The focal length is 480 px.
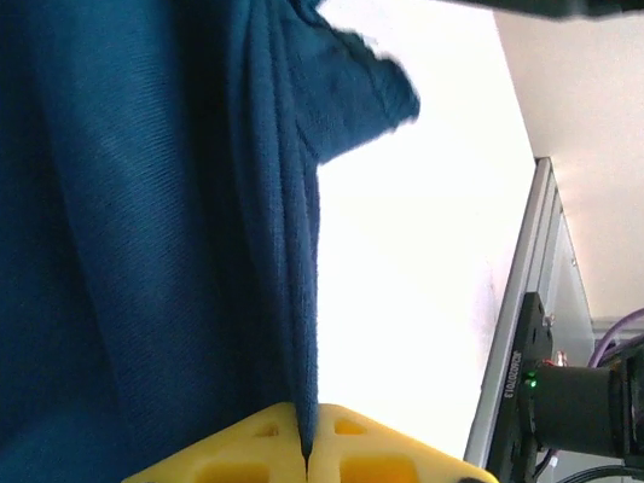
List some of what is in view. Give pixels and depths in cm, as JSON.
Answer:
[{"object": "t-shirt", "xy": [96, 207], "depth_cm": 7.9}]

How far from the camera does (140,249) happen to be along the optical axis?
81 mm

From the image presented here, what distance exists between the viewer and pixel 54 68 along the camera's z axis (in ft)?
0.281

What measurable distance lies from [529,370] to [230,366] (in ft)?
1.113

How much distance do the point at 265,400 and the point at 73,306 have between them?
48 millimetres

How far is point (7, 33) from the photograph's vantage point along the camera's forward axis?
99 mm

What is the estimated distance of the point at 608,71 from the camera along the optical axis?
1.607 feet

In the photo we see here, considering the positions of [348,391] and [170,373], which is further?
[348,391]

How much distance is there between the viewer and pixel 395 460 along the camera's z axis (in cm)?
7.1

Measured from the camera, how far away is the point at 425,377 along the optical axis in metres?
0.255

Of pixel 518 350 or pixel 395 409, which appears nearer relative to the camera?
pixel 395 409

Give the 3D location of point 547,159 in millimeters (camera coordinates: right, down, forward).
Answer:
(264, -95, 567)

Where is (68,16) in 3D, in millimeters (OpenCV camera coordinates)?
(-47, -42, 86)

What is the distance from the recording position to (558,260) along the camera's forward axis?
1.800ft

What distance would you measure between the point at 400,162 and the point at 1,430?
211 millimetres

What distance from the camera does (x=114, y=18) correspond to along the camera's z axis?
9.1cm

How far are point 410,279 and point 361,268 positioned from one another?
47 mm

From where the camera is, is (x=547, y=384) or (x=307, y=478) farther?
(x=547, y=384)
